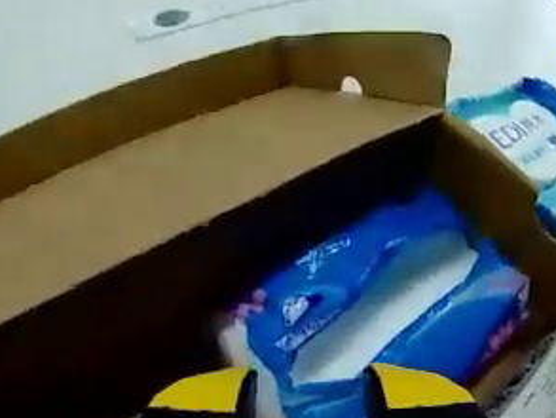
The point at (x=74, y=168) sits 0.236 meters from the camera.
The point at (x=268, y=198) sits 0.147 meters from the camera.
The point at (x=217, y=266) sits 0.153 meters from the camera.
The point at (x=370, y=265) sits 0.161 meters from the camera.
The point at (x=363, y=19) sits 0.401 meters from the camera.
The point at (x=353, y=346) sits 0.144 meters from the camera.
